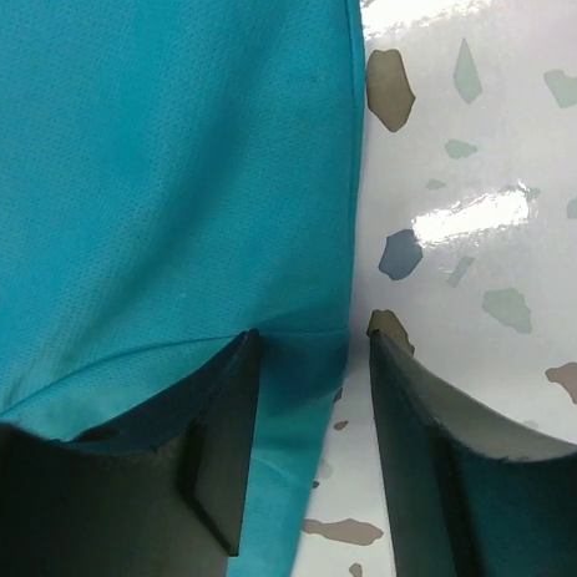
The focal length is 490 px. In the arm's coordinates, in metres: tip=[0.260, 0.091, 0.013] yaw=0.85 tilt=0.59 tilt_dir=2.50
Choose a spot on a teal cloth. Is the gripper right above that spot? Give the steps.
Teal cloth: at (136, 147)
Where the gripper would land: (314, 344)
Error right in the picture ~ -0.047 m
Error up in the picture ~ 0.058 m
Picture right, in the arm's axes = (cos(yaw), sin(yaw)) = (cos(0.85), sin(0.85)) = (0.660, 0.751)
Picture up, in the arm's axes = (-sin(yaw), cos(yaw)) = (-0.751, 0.660)
Move = error right * picture right + error up * picture up = -0.047 * (0.660, 0.751) + 0.058 * (-0.751, 0.660) = (-0.075, 0.003) m
New position = tip + move = (0.260, 0.091) + (-0.075, 0.003) = (0.185, 0.094) m
Distance to move = sqrt((-0.075)**2 + 0.003**2) = 0.075 m
Lined up (within 0.02 m)? 0.075 >= 0.02, so no
